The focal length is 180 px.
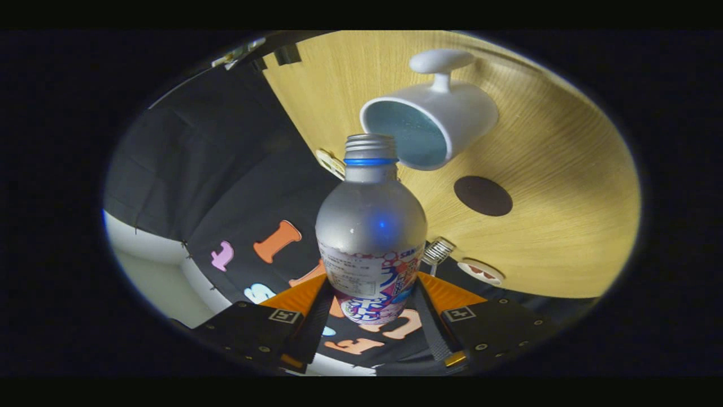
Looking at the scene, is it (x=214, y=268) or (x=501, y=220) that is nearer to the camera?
(x=501, y=220)

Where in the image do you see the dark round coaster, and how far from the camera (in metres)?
(482, 196), 0.196 metres

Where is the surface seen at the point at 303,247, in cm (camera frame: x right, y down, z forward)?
(-23.6, 15.8, 66.5)

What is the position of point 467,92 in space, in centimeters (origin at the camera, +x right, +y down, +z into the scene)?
(6.2, -8.2, 7.6)

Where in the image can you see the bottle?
[371,226]

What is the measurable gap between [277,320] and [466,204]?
0.850 ft

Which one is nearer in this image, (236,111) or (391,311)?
(391,311)

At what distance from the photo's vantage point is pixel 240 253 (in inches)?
25.30

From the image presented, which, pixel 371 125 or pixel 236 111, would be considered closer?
pixel 371 125

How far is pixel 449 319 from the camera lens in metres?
0.065

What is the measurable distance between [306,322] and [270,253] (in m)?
0.686

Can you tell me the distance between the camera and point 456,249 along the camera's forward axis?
419 millimetres

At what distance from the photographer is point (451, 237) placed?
14.99 inches

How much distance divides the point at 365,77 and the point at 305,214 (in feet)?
2.007

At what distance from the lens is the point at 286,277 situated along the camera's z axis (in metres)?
0.642

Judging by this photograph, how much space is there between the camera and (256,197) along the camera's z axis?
68.3 centimetres

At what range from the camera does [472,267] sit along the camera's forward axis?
40.6 centimetres

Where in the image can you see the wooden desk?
(565, 215)

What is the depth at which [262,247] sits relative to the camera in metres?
0.654

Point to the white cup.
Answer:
(429, 125)

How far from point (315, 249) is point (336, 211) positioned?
62.5 centimetres
